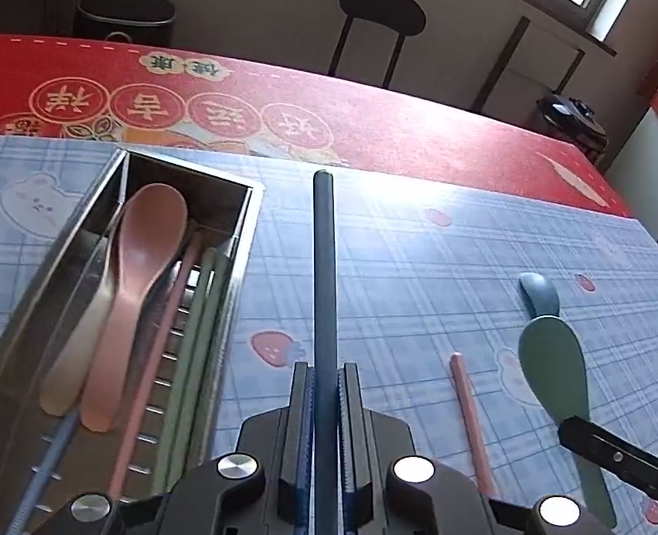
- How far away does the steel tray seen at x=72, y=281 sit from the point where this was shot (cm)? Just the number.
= 22.6
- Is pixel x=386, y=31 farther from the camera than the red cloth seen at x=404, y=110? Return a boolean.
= true
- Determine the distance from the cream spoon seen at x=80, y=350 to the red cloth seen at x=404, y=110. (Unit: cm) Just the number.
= 49.7
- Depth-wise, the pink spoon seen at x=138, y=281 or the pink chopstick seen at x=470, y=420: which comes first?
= pink spoon
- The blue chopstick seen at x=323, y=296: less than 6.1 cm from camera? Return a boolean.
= false
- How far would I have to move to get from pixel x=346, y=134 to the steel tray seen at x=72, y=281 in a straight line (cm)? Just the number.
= 32.4
